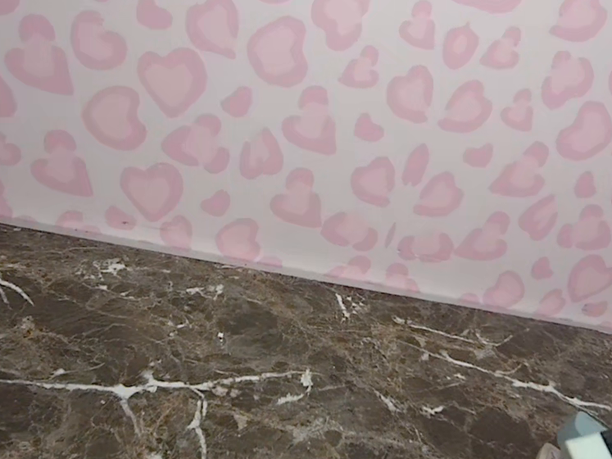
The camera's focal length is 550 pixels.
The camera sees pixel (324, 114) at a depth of 0.632 metres.
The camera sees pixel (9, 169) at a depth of 0.630 metres.
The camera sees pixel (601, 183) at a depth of 0.710 metres.
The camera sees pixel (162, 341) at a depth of 0.547 metres.
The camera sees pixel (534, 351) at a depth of 0.700 metres.
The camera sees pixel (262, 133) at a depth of 0.636 metres.
